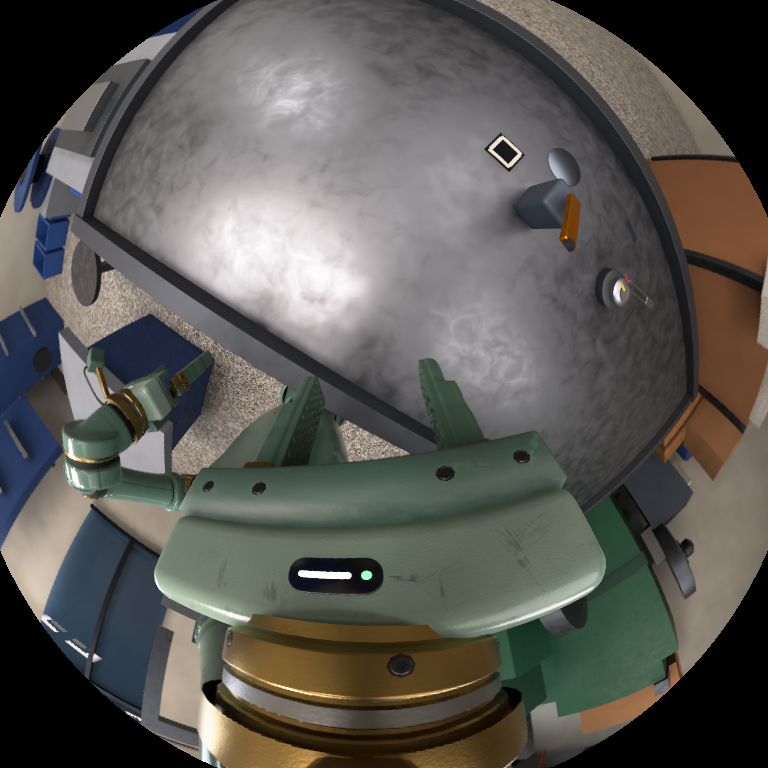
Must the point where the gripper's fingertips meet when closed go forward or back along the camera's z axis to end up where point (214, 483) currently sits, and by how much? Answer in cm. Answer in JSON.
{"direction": "back", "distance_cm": 9.0}

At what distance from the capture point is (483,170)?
1.127 feet

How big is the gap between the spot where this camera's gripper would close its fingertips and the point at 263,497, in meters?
0.103

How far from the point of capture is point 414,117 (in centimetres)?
28.7

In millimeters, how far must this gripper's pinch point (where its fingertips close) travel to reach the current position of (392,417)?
423

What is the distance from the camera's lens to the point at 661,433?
2.429 feet

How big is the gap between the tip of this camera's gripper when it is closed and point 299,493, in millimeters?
100

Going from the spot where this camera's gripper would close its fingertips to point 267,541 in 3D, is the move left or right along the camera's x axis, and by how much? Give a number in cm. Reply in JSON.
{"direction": "left", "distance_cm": 1.8}

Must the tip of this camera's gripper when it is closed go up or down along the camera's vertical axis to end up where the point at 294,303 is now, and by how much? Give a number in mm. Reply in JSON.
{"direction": "up", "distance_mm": 164}

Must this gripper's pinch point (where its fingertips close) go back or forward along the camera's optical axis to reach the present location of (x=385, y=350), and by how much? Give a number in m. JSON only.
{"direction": "forward", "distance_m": 0.386}

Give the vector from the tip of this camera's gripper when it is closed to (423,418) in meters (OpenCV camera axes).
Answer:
(0.109, 0.089, 0.480)

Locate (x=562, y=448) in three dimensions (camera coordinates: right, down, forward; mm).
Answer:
(641, 232, 729)

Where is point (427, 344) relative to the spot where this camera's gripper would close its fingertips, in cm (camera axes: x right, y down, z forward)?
(10.2, -8.4, 38.1)

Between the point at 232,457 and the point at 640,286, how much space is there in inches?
49.27

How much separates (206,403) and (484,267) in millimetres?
2038

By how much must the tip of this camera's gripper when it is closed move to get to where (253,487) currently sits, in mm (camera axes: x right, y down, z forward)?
(-28, 31, -92)

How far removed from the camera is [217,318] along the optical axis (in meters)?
0.425

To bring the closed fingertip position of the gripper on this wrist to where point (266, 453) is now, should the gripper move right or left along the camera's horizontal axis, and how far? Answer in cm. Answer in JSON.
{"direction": "left", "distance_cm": 3.9}

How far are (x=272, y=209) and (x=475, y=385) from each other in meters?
0.598

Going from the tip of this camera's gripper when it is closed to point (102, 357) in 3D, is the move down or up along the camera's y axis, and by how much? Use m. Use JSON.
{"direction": "up", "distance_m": 0.031}
